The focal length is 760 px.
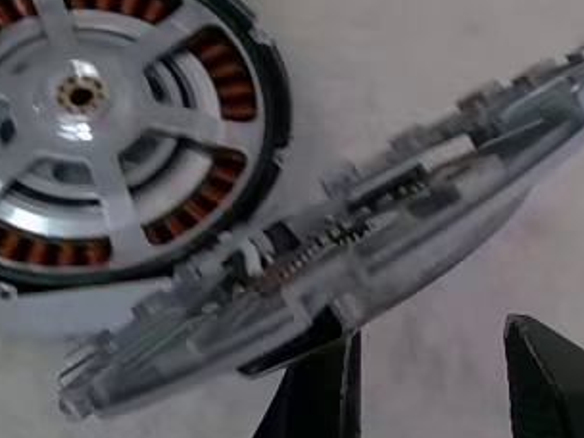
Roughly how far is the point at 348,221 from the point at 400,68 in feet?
0.43

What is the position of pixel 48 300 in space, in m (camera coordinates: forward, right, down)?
(0.155, -0.048, 0.016)

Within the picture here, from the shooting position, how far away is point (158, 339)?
88 millimetres

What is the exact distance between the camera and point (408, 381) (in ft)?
0.55

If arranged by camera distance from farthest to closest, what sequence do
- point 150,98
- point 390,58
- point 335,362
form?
point 390,58 > point 150,98 > point 335,362

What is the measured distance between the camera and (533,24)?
23.4cm

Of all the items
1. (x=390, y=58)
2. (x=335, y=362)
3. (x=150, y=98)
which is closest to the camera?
(x=335, y=362)

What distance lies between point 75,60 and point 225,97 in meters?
0.03

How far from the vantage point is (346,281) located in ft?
0.28

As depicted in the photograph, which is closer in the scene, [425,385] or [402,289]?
[402,289]

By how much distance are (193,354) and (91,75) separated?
92mm

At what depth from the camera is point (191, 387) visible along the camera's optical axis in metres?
0.09

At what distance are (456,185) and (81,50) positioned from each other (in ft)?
0.33

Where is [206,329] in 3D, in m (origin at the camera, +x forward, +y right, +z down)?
(0.086, -0.010, 0.013)

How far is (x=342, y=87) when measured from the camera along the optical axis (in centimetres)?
20.6

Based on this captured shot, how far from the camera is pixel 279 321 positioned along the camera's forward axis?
0.09 meters

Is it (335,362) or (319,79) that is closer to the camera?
(335,362)

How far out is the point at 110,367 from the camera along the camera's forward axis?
87 mm

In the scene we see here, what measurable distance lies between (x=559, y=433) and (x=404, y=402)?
3.70 inches

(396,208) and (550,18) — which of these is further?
(550,18)

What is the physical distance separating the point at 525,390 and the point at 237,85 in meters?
0.10

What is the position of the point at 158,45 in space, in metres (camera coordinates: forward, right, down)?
(0.167, -0.029, -0.038)

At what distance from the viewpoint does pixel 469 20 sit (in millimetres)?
231
